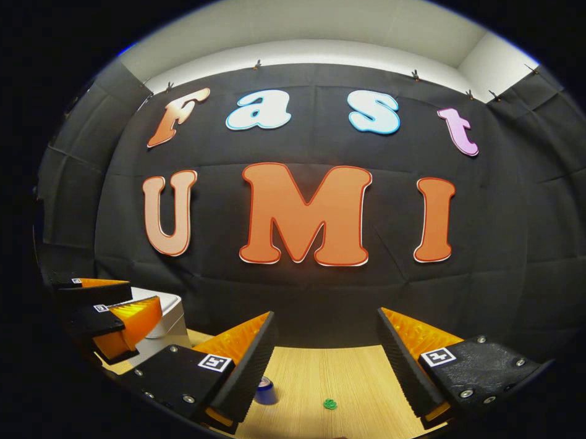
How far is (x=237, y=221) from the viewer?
592 millimetres

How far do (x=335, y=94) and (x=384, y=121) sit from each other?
9.01 inches

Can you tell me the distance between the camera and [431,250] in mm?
522

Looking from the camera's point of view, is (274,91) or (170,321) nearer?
(170,321)

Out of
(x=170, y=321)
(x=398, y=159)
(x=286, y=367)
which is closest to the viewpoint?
(x=170, y=321)

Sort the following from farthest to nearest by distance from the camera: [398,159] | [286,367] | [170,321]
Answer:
1. [398,159]
2. [286,367]
3. [170,321]

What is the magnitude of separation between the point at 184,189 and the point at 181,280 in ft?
1.140

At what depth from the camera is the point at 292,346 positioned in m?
0.560

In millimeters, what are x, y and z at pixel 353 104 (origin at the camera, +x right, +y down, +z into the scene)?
(215, -506, 622)

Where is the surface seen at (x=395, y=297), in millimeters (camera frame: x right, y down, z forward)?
(316, 284, 523)

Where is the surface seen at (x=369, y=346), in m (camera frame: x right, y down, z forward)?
(0.256, 0.522, 0.539)

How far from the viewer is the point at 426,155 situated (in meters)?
0.567

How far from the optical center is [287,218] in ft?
1.851

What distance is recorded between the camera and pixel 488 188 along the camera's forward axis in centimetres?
52.8

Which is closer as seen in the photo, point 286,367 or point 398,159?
point 286,367

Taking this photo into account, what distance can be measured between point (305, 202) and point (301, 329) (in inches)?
18.02

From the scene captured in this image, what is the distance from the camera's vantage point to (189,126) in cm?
64.2

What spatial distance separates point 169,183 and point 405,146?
86.0cm

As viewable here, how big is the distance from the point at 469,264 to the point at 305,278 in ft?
2.022

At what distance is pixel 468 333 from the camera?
47.0cm

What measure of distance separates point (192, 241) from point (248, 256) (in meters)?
0.208

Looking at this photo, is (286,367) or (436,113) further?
(436,113)

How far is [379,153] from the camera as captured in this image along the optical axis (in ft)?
1.904
